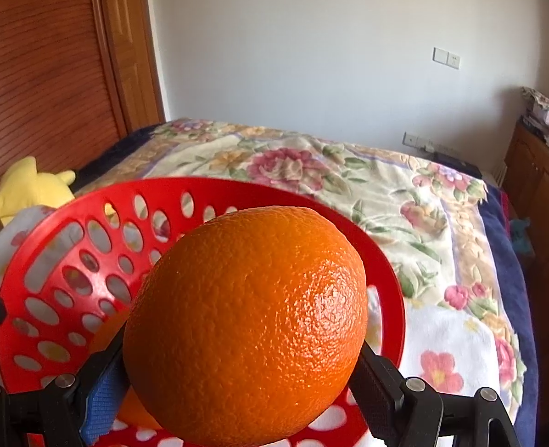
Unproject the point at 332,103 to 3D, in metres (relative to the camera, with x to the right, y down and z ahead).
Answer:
(0.378, -0.760, 1.655)

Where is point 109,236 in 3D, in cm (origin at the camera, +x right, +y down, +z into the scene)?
(-13.6, 0.9, 20.6)

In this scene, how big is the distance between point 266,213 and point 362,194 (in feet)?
2.661

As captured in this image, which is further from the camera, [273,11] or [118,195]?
[273,11]

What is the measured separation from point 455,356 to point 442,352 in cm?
1.5

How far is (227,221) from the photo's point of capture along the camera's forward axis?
0.080 m

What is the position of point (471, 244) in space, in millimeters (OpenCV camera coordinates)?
(585, 47, 685)

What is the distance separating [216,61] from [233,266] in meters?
1.990

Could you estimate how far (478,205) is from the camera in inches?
32.18

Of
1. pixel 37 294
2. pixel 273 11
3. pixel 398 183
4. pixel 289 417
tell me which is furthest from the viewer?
pixel 273 11

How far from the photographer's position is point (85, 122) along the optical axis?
31.90 inches

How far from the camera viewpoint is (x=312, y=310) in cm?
6.7

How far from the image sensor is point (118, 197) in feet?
0.682

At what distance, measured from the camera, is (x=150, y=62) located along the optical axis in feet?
5.430

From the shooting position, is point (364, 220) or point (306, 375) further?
point (364, 220)

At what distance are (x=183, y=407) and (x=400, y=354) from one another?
0.090 meters

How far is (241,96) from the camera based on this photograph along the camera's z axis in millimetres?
1810

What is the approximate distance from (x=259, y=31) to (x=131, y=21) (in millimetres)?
847

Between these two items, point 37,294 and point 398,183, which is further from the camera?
point 398,183

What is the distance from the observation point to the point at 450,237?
0.701 meters

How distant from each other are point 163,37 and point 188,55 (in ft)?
0.863

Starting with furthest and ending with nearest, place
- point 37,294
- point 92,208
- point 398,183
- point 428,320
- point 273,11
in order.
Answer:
point 273,11, point 398,183, point 428,320, point 92,208, point 37,294

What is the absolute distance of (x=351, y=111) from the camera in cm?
165.3
